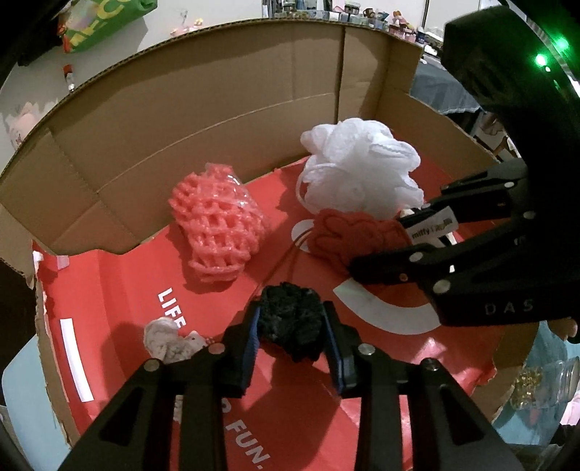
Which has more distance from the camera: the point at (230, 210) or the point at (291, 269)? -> the point at (291, 269)
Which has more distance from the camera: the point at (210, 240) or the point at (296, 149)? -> the point at (296, 149)
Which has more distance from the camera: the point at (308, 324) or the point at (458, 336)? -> the point at (458, 336)
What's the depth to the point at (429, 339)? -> 0.126 m
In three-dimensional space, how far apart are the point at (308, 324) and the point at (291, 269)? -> 0.056 m
